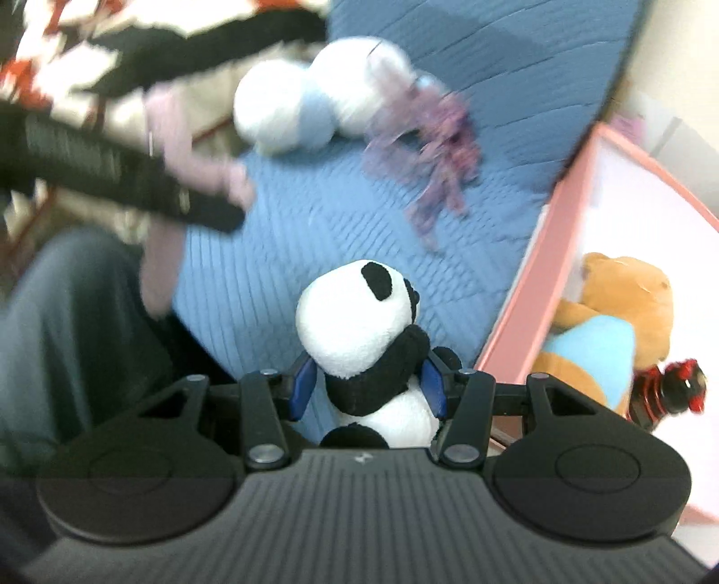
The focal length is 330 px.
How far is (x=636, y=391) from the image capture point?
0.825 ft

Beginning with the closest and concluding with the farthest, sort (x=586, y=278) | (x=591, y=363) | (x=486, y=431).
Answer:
(x=486, y=431)
(x=591, y=363)
(x=586, y=278)

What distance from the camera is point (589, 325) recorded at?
0.228 meters

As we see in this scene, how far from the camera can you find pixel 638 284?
0.749ft

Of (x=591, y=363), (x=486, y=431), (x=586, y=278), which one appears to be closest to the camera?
(x=486, y=431)

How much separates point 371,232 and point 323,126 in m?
0.124

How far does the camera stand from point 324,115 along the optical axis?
0.308 m

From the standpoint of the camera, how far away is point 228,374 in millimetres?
270

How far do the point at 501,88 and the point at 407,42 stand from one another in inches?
4.27

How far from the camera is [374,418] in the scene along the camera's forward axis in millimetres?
118

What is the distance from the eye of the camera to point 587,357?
21.1 centimetres

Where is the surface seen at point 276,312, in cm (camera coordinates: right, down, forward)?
(-8.4, 1.7, 29.5)

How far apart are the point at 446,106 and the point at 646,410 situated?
1.264 ft

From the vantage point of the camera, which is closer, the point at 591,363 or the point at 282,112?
the point at 591,363

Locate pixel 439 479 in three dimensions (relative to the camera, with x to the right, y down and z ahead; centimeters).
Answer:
(1.2, 3.3, 5.2)

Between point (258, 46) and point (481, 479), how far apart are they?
46.7 centimetres

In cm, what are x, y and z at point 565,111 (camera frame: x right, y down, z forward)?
(17.6, -16.3, 23.1)

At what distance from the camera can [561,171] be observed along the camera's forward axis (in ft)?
0.908

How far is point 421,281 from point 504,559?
0.280 m

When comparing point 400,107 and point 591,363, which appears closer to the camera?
point 591,363

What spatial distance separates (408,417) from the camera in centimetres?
11.8

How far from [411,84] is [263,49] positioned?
8.03 inches
